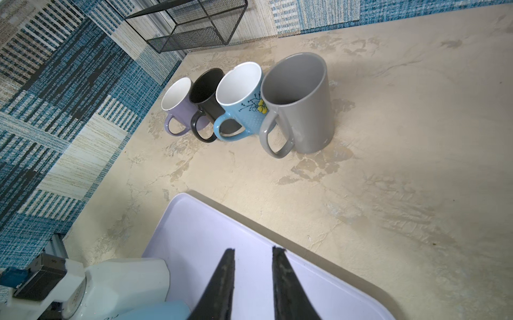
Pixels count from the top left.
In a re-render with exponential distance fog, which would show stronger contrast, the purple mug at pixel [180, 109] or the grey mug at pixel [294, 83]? the grey mug
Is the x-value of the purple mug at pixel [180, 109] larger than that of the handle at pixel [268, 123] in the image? no
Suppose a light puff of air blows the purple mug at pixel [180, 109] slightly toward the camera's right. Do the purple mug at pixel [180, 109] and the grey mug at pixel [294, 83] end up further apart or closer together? closer together
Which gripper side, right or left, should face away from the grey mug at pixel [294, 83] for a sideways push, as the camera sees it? left
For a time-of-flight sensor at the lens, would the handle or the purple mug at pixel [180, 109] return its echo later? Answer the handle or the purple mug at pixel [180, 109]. the purple mug
